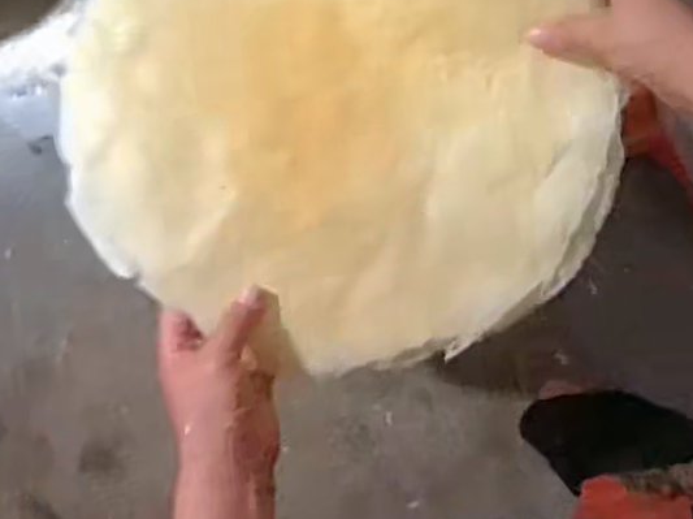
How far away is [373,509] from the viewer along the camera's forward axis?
1352 millimetres

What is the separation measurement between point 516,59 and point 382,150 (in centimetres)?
11.4

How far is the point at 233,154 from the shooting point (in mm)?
620

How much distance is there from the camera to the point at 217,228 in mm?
618

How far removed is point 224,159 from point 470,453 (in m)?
0.83

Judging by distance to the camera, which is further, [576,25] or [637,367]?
[637,367]

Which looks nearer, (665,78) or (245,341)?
(665,78)

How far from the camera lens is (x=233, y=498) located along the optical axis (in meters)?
0.53

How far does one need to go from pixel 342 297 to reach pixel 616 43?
25.6 centimetres

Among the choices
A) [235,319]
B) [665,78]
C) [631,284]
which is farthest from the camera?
[631,284]

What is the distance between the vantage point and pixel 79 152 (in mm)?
621

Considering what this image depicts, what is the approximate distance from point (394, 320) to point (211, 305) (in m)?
0.13

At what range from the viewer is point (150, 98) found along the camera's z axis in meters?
0.62

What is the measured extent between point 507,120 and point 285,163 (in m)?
0.16

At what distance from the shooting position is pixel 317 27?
1.987 ft

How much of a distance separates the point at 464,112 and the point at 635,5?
134 millimetres

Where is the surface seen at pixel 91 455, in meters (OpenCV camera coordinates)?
(-0.375, 0.287, 1.339)

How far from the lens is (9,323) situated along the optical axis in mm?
1364

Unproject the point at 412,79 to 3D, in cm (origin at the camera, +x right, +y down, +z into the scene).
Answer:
(4.7, -12.6, 60.8)

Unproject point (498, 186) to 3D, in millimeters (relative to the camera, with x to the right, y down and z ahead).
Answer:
(107, -51, 612)

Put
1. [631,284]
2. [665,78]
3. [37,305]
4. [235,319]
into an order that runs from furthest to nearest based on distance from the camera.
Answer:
[37,305], [631,284], [235,319], [665,78]

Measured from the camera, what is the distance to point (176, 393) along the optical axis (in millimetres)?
577

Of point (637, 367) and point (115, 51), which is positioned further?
point (637, 367)
